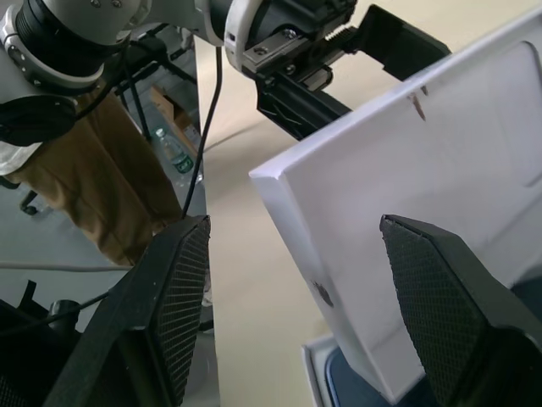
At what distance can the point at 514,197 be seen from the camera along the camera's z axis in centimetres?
14.4

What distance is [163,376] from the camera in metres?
0.06

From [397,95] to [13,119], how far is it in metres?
0.26

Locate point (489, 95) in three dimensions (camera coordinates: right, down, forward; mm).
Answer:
(94, -45, 139)

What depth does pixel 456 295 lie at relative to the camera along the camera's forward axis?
0.06m

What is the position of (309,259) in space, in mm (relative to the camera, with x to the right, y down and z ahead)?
(14, 18, 108)

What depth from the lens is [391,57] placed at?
189 millimetres

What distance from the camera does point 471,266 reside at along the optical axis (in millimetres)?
67

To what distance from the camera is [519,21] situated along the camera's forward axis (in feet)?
0.47

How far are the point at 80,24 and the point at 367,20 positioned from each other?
0.577 feet

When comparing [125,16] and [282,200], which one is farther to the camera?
[125,16]

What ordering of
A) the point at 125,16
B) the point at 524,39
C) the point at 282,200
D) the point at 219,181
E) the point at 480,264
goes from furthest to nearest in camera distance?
the point at 219,181, the point at 125,16, the point at 524,39, the point at 282,200, the point at 480,264

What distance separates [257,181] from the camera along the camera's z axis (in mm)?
107

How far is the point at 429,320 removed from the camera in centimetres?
7.5

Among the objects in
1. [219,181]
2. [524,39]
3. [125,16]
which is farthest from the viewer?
[219,181]

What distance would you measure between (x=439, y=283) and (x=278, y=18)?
0.497 ft

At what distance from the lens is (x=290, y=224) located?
0.349 ft

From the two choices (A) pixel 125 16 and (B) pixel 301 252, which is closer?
(B) pixel 301 252

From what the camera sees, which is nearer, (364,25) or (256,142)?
(364,25)

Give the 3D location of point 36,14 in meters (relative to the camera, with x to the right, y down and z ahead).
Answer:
(-0.143, -0.118, 0.206)

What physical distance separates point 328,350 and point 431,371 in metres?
0.09

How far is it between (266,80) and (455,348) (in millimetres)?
132

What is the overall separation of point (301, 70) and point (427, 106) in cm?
7.0
